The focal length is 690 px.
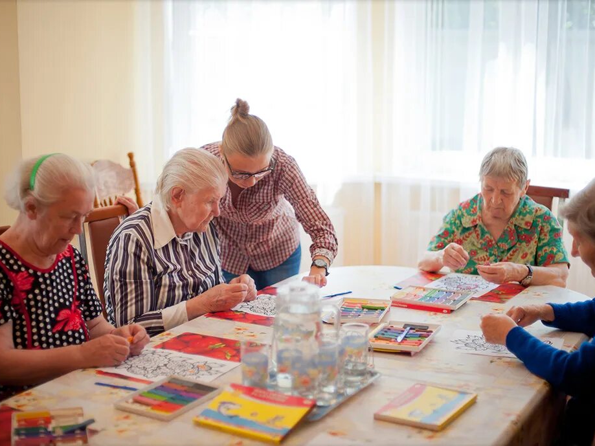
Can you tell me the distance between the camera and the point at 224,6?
4400 millimetres

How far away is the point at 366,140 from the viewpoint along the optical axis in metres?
4.39

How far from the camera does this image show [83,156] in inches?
165

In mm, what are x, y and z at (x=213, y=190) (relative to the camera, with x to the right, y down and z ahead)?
(-264, -102, 2166)

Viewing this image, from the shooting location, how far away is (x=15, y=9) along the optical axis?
12.3ft

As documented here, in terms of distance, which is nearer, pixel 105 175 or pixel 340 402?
pixel 340 402

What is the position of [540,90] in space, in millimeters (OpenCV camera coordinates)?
(1350, -738, 3854)

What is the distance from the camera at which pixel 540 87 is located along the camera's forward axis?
12.6 feet

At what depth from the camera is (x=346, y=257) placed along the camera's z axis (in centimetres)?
453

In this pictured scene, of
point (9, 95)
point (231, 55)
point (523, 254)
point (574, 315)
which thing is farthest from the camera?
point (231, 55)

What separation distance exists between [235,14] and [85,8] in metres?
0.92

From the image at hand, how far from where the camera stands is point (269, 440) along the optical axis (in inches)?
51.3

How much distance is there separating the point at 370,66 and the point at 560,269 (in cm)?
214

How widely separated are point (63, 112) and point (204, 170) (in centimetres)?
224

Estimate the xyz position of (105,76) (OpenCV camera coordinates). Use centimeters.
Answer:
(-120, -92, 434)

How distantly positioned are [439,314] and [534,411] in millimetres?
680

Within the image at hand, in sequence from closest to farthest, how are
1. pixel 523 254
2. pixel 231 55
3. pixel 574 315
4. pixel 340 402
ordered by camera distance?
pixel 340 402 < pixel 574 315 < pixel 523 254 < pixel 231 55

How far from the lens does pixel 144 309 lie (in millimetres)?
2075

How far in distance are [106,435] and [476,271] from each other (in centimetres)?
177

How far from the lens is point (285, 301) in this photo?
5.00 feet

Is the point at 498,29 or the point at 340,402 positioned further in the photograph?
the point at 498,29

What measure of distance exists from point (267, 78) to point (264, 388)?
10.5 feet
